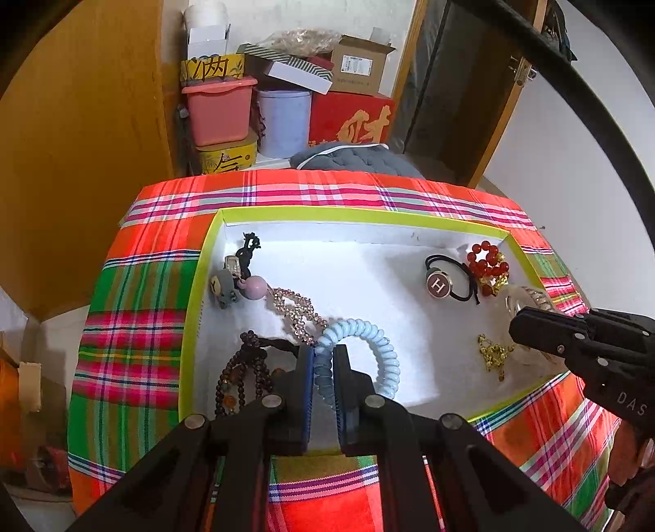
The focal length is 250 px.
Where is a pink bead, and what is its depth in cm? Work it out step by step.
Location: (256, 287)
Edges: (253, 300), (256, 275)
Size in the image = sqrt((256 - 253)**2 + (300 - 275)**2) = 25 px
True size ~ 1.5 cm
Distance from the camera = focal length * true size / size in the image = 250 * 1.5 / 25 = 15.0 cm
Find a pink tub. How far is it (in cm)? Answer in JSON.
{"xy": [219, 108], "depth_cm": 54.2}
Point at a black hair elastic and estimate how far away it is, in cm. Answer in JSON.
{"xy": [440, 285], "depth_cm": 17.6}
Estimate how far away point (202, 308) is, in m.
0.128
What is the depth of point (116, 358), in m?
0.116
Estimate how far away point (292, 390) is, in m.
0.086
